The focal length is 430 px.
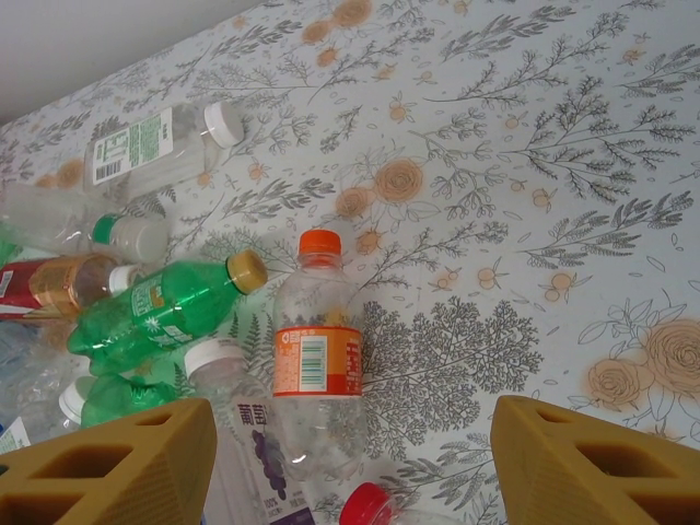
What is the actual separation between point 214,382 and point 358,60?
307 mm

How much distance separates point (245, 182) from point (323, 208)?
88mm

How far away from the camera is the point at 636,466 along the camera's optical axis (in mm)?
70

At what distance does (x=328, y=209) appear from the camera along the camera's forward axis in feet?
1.18

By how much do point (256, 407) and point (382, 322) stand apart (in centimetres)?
10.4

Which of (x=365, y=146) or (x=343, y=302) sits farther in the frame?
(x=365, y=146)

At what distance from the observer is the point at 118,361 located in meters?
0.33

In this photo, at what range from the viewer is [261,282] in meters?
0.32

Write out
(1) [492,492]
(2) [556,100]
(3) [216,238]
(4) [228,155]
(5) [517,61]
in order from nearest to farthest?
(1) [492,492]
(2) [556,100]
(5) [517,61]
(3) [216,238]
(4) [228,155]

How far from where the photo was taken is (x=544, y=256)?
0.29m

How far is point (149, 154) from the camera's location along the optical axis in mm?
391

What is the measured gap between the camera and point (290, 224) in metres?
0.37

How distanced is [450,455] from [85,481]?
0.818 feet

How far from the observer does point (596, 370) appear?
0.850 feet

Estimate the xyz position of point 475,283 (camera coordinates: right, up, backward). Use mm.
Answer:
(86, -15, -299)

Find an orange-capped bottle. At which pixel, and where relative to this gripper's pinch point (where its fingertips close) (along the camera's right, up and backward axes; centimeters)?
(318, 362), offset (-2.0, -2.6, -16.4)

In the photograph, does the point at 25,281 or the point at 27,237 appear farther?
the point at 27,237

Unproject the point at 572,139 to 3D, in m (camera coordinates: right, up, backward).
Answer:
(0.160, 0.088, -0.310)
